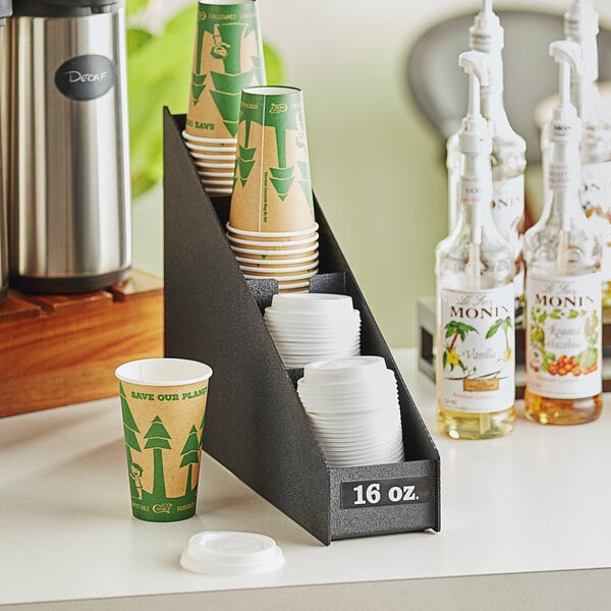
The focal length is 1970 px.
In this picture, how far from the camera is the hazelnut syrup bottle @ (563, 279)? Roughly 1.93 m
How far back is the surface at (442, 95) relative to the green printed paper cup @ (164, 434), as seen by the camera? Roughly 0.87 m
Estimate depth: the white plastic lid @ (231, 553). Roughly 1.63 m
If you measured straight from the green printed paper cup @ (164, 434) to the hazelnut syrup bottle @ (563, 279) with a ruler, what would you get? Roughly 0.46 m
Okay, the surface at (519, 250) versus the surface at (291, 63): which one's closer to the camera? The surface at (519, 250)
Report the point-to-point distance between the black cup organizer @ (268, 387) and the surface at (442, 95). Roughly 0.91 m
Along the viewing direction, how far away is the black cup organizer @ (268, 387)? Roughly 1.75 m
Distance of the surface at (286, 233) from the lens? Roughly 1.82 m
